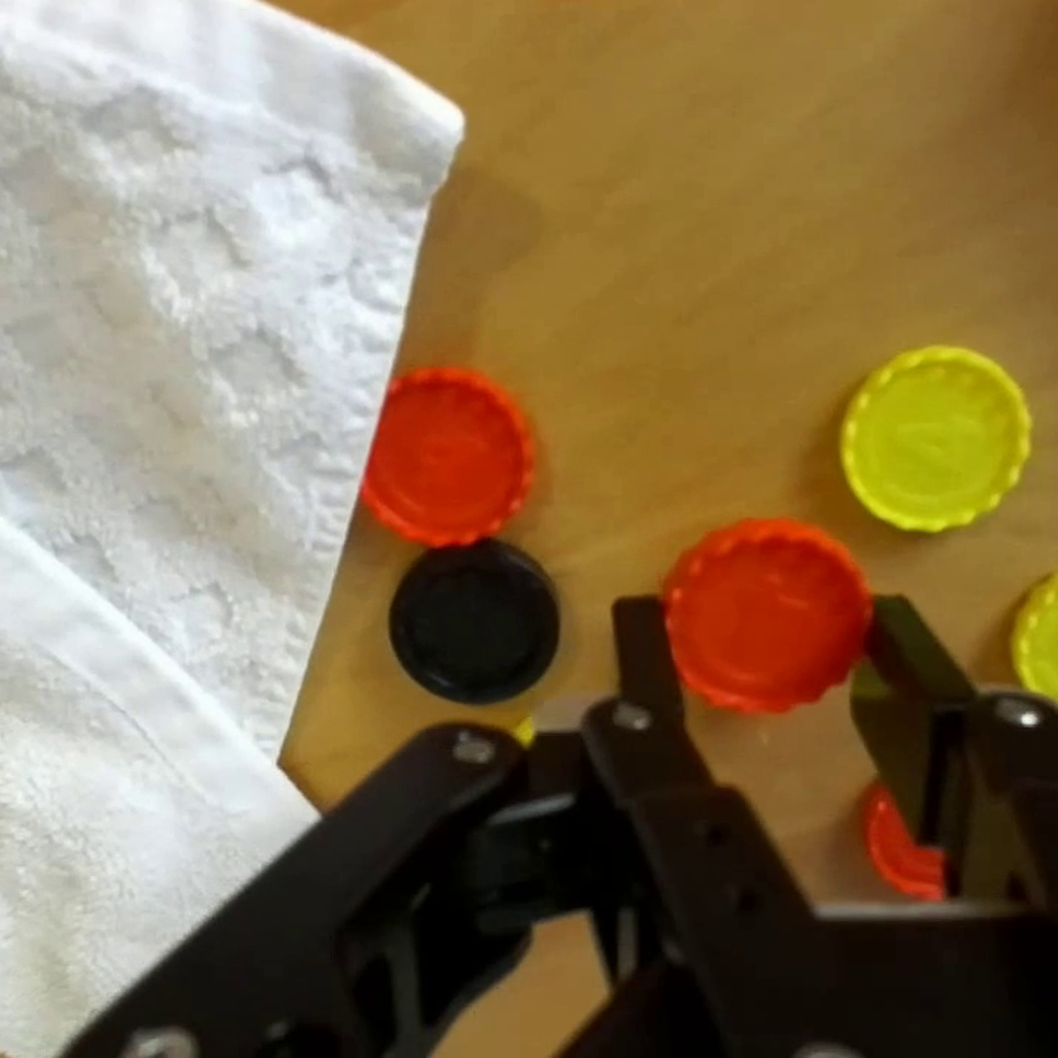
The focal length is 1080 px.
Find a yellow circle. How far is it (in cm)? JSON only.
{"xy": [936, 423], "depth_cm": 18.6}
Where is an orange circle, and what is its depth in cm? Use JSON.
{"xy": [453, 450], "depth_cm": 18.8}
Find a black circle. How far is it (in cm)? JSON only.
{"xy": [472, 604], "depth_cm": 19.7}
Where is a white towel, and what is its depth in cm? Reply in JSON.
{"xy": [74, 203], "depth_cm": 15.3}
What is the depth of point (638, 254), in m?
0.180
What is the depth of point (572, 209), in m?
0.177
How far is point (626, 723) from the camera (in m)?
0.126
